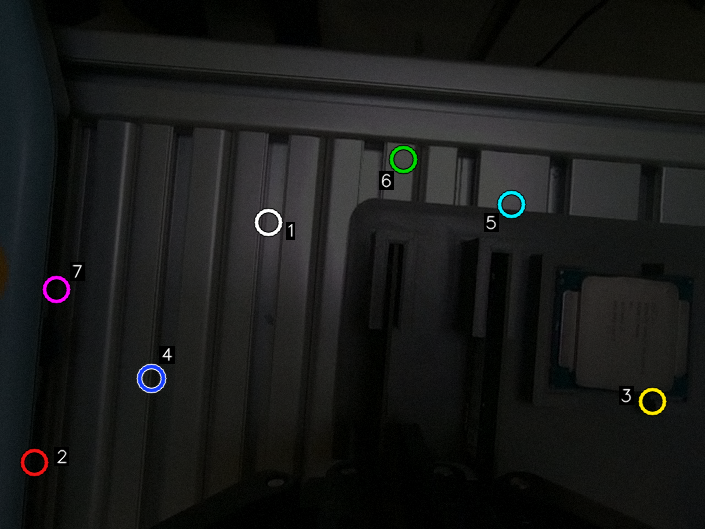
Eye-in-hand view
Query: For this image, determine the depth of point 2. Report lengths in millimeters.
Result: 175 millimeters from the camera.
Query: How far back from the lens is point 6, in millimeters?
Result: Close to 183 millimeters.
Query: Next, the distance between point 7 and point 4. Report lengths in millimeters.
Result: 54 millimeters or so.
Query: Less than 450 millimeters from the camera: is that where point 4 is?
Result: Yes
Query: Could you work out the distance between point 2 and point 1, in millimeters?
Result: I get 137 millimeters.
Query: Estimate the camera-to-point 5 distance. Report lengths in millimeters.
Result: The depth is 182 millimeters.
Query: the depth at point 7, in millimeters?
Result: Around 178 millimeters.
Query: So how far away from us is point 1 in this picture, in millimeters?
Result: The depth is 184 millimeters.
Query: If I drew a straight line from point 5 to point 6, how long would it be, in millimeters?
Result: It comes to 49 millimeters.
